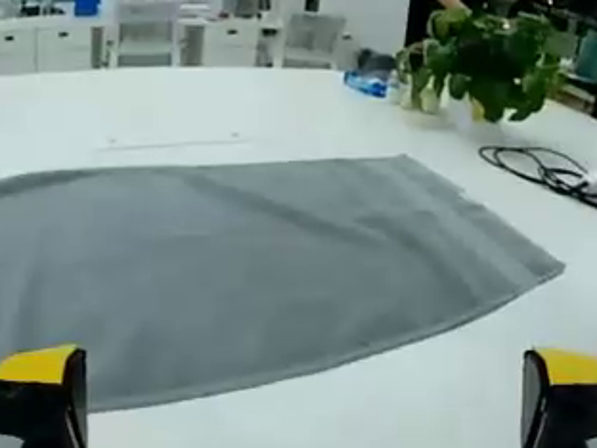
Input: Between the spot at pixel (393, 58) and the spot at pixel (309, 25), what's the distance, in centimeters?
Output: The distance is about 205.6 cm.
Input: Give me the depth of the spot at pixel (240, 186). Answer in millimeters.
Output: 503 mm, roughly.
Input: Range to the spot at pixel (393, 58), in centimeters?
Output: That's 98.2 cm.
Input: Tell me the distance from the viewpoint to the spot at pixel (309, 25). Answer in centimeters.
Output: That's 275.4 cm.
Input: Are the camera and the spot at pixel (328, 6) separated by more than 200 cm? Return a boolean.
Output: True
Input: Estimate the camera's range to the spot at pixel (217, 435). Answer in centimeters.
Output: 22.3 cm.
